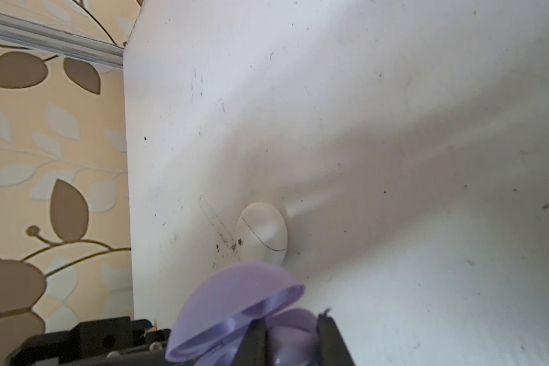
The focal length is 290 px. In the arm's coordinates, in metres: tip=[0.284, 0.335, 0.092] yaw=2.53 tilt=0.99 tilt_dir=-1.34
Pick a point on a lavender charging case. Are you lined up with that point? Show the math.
Lavender charging case: at (247, 291)
Where the gripper would land if lowered vertically: (287, 333)
Offset right in the picture ≈ -0.006 m
Offset up in the picture ≈ 0.013 m
Picture right, in the arm's axes = (cos(yaw), sin(yaw)) = (cos(2.53), sin(2.53)) = (-0.819, 0.574)
Picture up, in the arm's axes = (-sin(yaw), cos(yaw)) = (-0.574, -0.819)
Move = offset right × picture right + offset up × picture up = -0.006 × (-0.819, 0.574) + 0.013 × (-0.574, -0.819) = (-0.003, -0.014) m
Goal = tip + move = (0.284, 0.335) + (-0.003, -0.014) = (0.281, 0.321) m
Distance to move = √((-0.003)² + (-0.014)²) = 0.014 m
Lined up (within 0.02 m)? 0.014 < 0.02, so yes
